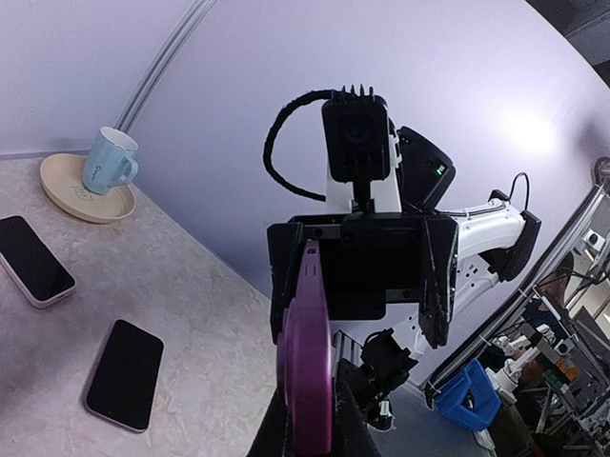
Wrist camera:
What depth does the camera see pixel column 303, row 121 at, in cm? Use a full sentence.
The estimated depth of pixel column 303, row 121 from the camera is 69cm.

Between the saucer located at column 71, row 190 and pixel column 89, row 388, which is at greater depth? Use a full sentence.
Comparing how far the saucer located at column 71, row 190 and pixel column 89, row 388 are from the camera, the farther is the saucer located at column 71, row 190.

Need depth of the white-cased phone located at column 33, row 259 from the camera. Answer in cm. Use a full sentence.
From the lens, the white-cased phone located at column 33, row 259 is about 33cm away.

